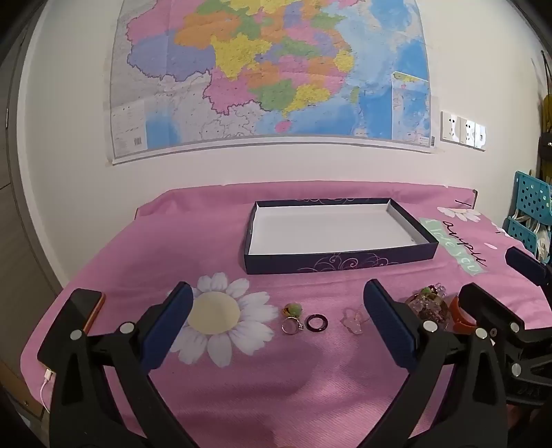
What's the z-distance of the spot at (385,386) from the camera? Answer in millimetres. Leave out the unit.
124
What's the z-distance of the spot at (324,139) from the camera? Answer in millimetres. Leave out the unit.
463
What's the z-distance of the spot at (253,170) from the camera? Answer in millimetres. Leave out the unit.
497
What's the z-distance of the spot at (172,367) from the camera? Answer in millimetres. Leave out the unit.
146
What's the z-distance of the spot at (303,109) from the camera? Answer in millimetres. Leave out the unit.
432
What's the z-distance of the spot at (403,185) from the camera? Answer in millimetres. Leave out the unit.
493
